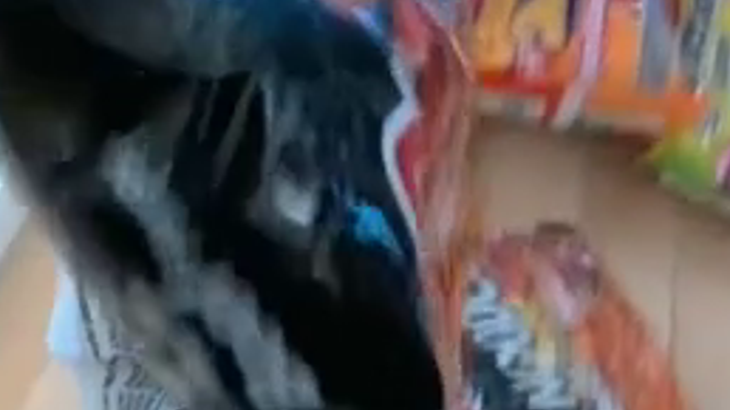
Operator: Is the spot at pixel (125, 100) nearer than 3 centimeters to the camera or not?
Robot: No.
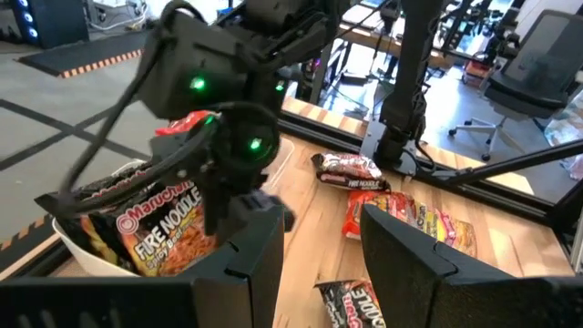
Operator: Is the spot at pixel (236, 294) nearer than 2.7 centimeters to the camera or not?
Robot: No.
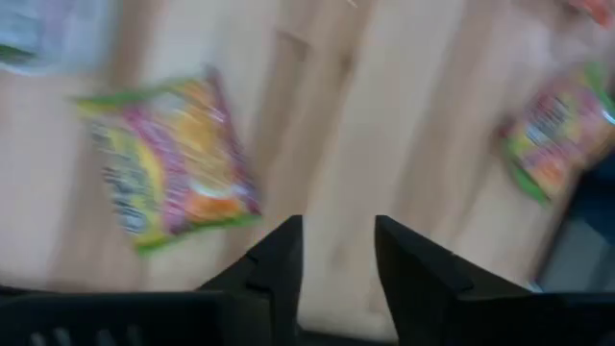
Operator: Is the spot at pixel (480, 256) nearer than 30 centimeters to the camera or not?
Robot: No.
